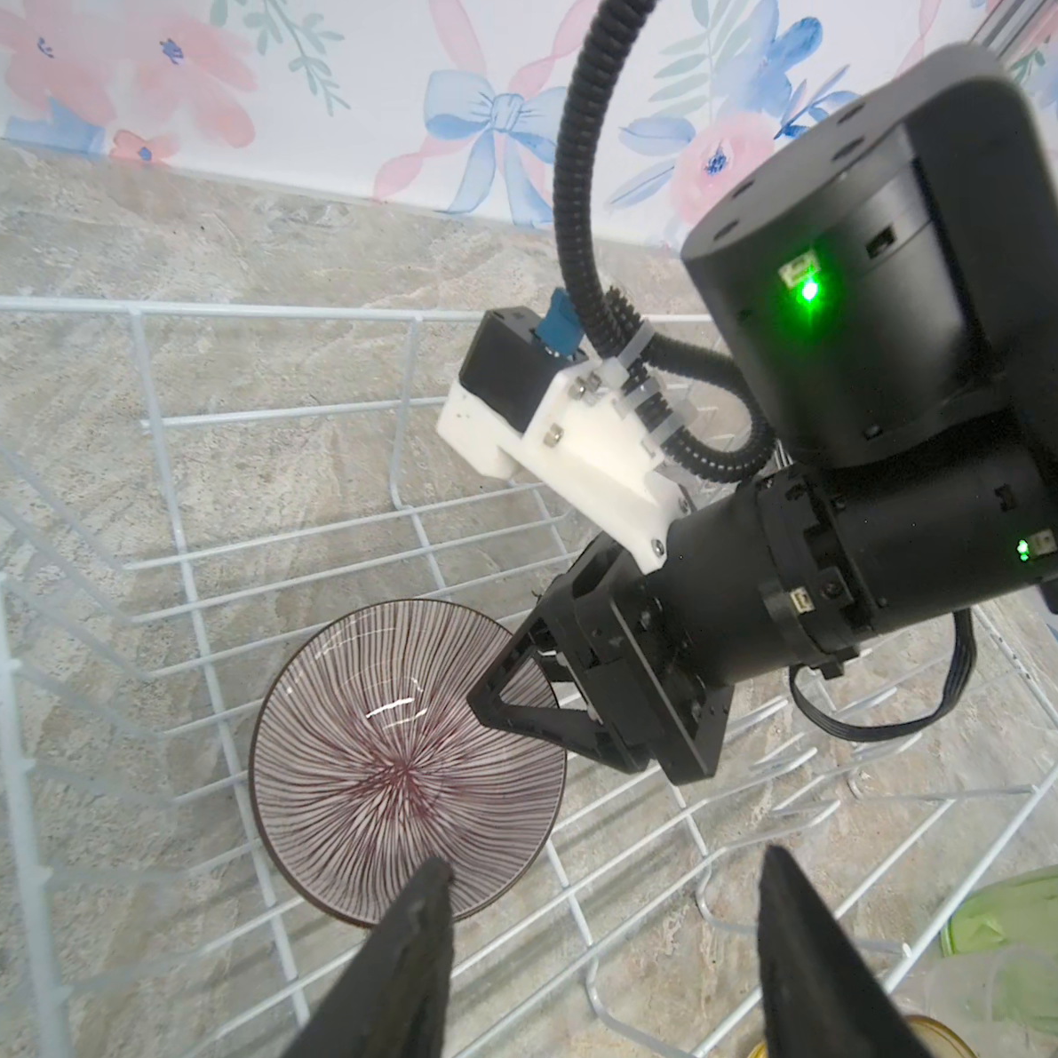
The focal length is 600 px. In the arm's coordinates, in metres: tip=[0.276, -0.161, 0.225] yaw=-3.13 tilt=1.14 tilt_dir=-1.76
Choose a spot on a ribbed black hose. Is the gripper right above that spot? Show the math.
Ribbed black hose: pixel (576, 183)
Where the gripper would land: (379, 967)
Offset right in the picture ≈ -0.021 m, ignoring height (the point only appears right of the landing spot because of the viewpoint)
Offset up in the picture ≈ 0.122 m
Picture right, in the arm's axes = (cos(yaw), sin(yaw)) = (cos(-3.13), sin(-3.13)) = (-1.000, -0.012)
Picture up, in the arm's axes = (-sin(yaw), cos(yaw)) = (0.012, -1.000)
Move = offset right * picture right + offset up * picture up = -0.021 * (-1.000, -0.012) + 0.122 * (0.012, -1.000) = (0.022, -0.122) m
Goal = tip + move = (0.276, -0.161) + (0.022, -0.122) = (0.298, -0.283) m
Distance to move = sqrt(0.022^2 + (-0.122)^2) = 0.124 m
Lined up (within 0.02 m)? 0.124 >= 0.02, so no
